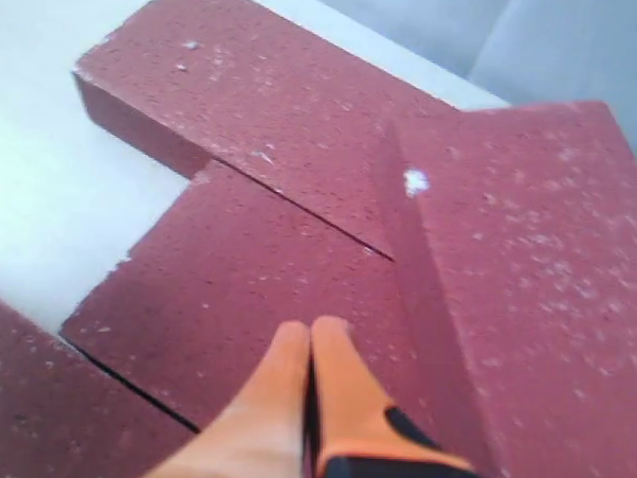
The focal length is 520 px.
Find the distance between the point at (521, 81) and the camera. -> 0.416 m
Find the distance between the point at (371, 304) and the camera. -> 0.267 m
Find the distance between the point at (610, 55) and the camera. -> 0.367 m
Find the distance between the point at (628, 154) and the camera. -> 0.263 m
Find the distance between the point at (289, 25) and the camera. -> 0.347 m
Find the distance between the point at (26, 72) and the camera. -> 0.356 m
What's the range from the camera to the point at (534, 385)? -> 0.208 m
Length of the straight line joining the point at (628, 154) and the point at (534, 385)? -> 0.134 m
